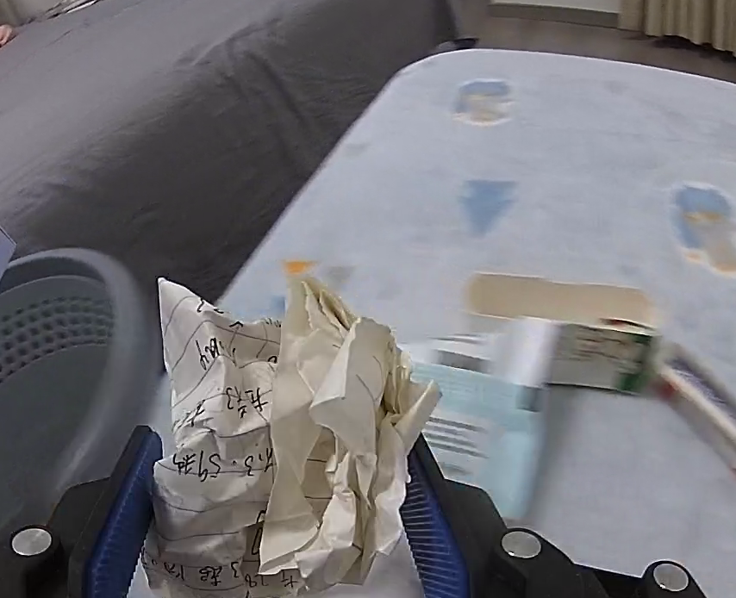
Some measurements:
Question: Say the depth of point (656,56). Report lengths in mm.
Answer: Maybe 1441 mm.

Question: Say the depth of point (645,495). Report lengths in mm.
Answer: Maybe 179 mm.

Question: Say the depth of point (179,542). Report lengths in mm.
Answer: Maybe 97 mm.

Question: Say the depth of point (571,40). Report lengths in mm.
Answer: Maybe 1600 mm.

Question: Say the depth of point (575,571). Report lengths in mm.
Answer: Maybe 69 mm.

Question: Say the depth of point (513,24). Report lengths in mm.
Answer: Maybe 1759 mm.

